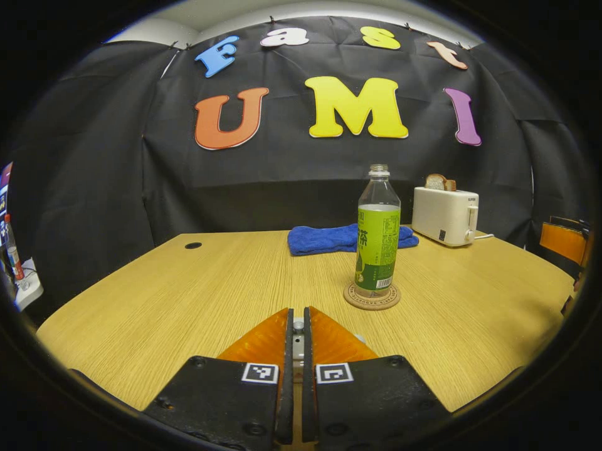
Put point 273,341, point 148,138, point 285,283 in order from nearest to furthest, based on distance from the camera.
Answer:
point 273,341 → point 285,283 → point 148,138

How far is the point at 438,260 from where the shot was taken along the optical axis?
0.352 m

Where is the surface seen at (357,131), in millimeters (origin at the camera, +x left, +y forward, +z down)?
(-192, 587, -364)

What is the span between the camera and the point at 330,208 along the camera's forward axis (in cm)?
64.9

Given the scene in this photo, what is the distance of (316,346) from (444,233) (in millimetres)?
488

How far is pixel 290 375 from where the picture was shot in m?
0.062

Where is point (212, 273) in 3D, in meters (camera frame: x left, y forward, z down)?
(0.173, 0.353, 0.107)

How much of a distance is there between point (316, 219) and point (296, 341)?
576 millimetres

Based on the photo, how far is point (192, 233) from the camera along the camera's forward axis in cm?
66.4

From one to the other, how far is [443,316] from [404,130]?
65.7cm

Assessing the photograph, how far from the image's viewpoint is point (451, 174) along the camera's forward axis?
55.8 centimetres

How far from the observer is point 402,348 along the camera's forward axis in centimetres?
14.9

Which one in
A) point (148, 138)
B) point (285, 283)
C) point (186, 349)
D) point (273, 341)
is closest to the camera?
point (273, 341)

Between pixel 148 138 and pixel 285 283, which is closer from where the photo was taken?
pixel 285 283

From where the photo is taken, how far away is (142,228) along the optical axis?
0.624m

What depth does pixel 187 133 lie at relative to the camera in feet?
2.080

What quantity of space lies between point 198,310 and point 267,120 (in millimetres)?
687

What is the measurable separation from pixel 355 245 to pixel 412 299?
0.229 meters

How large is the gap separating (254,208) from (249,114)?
1.346 feet

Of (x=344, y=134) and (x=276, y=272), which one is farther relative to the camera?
(x=344, y=134)

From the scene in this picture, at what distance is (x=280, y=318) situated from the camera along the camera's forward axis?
0.411 ft

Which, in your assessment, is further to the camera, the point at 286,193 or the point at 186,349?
the point at 286,193

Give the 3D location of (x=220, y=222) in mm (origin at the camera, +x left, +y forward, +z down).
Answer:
(299, 696, -12)
